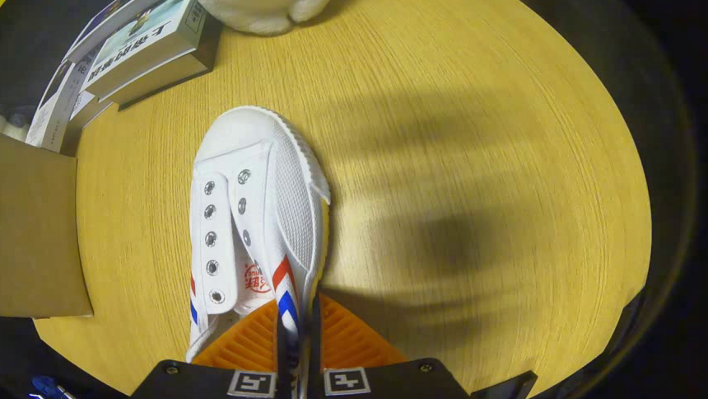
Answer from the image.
From where this photo was taken, how far away is the point at x=88, y=185 (cm)? No need to be exact. Answer in a sentence. In this image, the depth of the point at x=88, y=185 is roughly 23 cm.
From where this photo was taken, how far away is the yellow wood-grain table at pixel x=464, y=158 (cm)? No need to be exact. Answer in a sentence. In this image, the depth of the yellow wood-grain table at pixel x=464, y=158 is roughly 18 cm.
From where this photo was taken, how far away is the point at x=235, y=368 (cm)? No need to be exact. Answer in a sentence. In this image, the depth of the point at x=235, y=368 is roughly 7 cm.
From where this photo was taken, how far away is the point at x=349, y=227 (cm)? No need to be exact. Answer in a sentence. In this image, the depth of the point at x=349, y=227 is roughly 18 cm.
